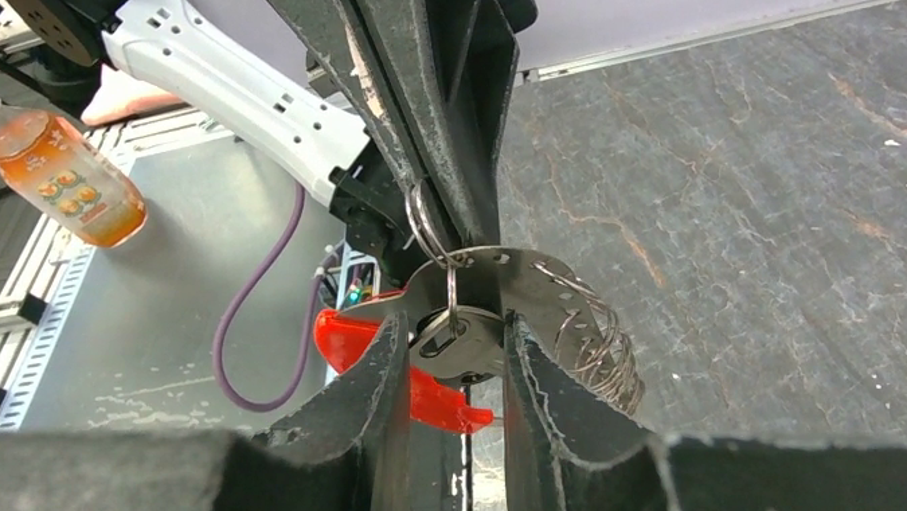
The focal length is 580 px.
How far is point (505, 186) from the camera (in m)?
0.587
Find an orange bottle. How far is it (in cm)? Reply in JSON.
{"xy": [47, 163], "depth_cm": 59.0}
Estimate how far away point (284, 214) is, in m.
0.647
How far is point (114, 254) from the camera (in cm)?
68.6
